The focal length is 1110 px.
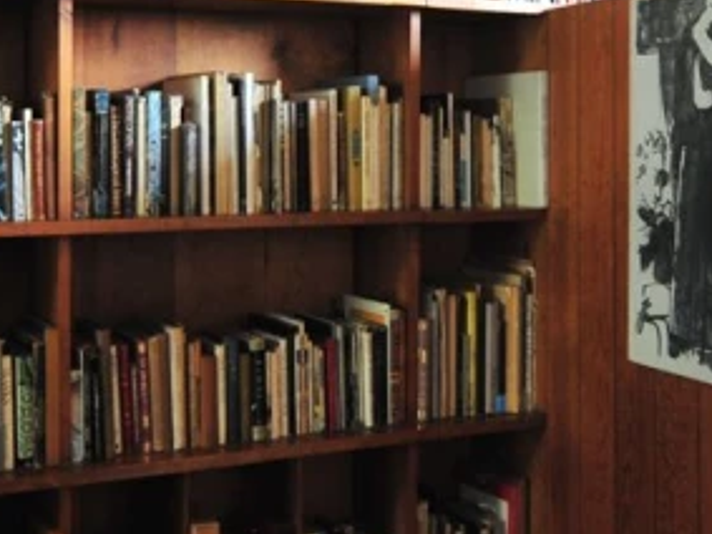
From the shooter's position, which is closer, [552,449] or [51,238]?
[51,238]

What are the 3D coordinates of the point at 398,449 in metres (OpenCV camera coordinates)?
(0.10, 0.43, 2.70)

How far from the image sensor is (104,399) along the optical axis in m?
2.35

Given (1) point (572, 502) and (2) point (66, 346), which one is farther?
(1) point (572, 502)

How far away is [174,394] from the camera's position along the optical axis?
2425 millimetres

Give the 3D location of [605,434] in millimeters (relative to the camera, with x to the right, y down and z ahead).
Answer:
(566, 375, 2612)

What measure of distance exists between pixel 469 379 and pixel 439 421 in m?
0.13

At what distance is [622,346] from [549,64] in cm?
71

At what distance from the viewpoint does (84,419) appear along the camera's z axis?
2331 millimetres

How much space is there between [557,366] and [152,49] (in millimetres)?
1252

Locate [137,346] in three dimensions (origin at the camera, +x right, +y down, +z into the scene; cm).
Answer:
(-47, 17, 238)

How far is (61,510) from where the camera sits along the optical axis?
2.30 m

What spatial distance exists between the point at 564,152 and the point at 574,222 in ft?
0.57

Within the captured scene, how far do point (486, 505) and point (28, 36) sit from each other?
5.32ft

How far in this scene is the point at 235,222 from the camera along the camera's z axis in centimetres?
238

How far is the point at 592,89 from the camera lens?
8.45 feet

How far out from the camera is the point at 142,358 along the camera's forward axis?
2.38 m

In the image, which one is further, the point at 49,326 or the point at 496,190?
the point at 496,190

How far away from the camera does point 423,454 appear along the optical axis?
9.95ft

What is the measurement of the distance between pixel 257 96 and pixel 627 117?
824 millimetres

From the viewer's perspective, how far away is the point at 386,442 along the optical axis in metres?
2.61
